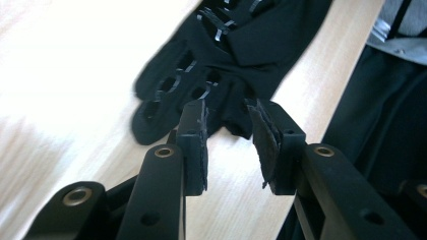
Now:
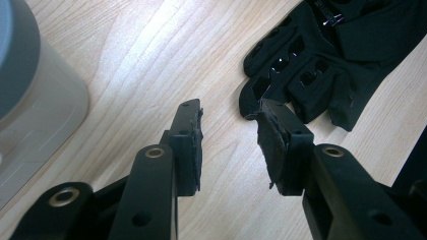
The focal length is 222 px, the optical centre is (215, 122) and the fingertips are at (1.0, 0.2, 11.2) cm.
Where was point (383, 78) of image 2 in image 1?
[282, 78]
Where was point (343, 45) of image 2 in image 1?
[236, 51]
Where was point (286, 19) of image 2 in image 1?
[175, 35]
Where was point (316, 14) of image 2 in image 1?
[206, 24]
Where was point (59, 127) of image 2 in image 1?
out of view
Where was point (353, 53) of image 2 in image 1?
[247, 57]
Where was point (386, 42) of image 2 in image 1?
[281, 41]
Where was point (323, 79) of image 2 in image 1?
[218, 90]
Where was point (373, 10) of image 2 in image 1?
[264, 11]
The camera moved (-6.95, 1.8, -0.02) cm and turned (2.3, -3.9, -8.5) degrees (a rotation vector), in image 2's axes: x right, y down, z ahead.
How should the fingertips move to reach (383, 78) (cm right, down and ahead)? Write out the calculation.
In image 1: (282, 78)
Lens distortion: small
Without the rotation = (282, 78) rotated by (-2.3, 3.9, 8.5) degrees = (304, 98)
Disparity in x = 304 - 383 = -79 px
Pixels from centre = 304 - 215 = 89 px
Depth = (focal length * move right - pixels from centre * move ahead) / disparity = (222 * (-6.95) - 89 * (-0.02)) / (-79) = (-1542.9 - (-1.78)) / (-79) = -1541.12 / (-79) = 19.5 cm
Right of the camera ~ 15.0 cm
Down from the camera ~ -3.9 cm
Offset = (right, down, depth) - fingertips = (15.0, -3.9, 19.5) - (1.0, 0.2, 11.2) = (14.0, -4.1, 8.3) cm
Is that point where the fingertips would close? no
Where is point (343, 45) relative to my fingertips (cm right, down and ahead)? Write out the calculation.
In image 1: (236, 51)
Lens distortion: small
Without the rotation = (236, 51) rotated by (-2.3, 3.9, 8.5) degrees = (261, 65)
Disparity in x = 261 - 343 = -82 px
Pixels from centre = 261 - 215 = 46 px
Depth = (focal length * move right - pixels from centre * move ahead) / disparity = (222 * (-6.95) - 46 * (-0.02)) / (-82) = (-1542.9 - (-0.92)) / (-82) = -1541.98 / (-82) = 18.8 cm
Right of the camera = (x - centre x) * depth / focal length = (343 - 215) * 18.8 / 222 = 10.8 cm
Down from the camera = (y - centre y) * depth / focal length = (45 - 122) * 18.8 / 222 = -6.5 cm
Offset = (right, down, depth) - fingertips = (10.8, -6.5, 18.8) - (1.0, 0.2, 11.2) = (9.8, -6.7, 7.6) cm
Is that point where the fingertips would close? no
